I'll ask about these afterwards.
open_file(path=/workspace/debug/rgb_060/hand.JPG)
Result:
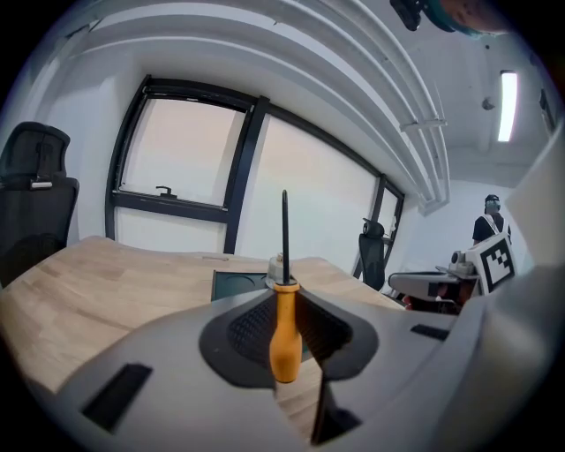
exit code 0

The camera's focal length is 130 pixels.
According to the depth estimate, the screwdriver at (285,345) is 95 mm from the camera.
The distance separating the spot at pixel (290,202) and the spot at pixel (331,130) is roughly 715 mm.
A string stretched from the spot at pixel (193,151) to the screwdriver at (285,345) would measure 995 mm.
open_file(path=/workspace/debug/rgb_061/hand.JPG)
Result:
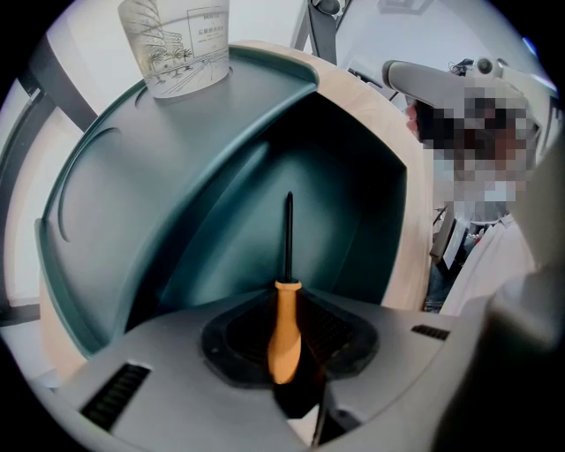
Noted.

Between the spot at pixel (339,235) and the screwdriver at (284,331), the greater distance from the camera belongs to the spot at pixel (339,235).
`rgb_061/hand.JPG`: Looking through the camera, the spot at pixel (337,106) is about 84 mm away.
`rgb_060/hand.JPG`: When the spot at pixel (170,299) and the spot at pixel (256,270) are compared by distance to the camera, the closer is the spot at pixel (170,299).
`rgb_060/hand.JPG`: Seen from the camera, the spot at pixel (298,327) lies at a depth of 97 mm.
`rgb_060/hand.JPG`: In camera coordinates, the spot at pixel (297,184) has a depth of 1056 mm.
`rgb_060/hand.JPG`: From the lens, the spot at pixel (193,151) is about 685 mm away.
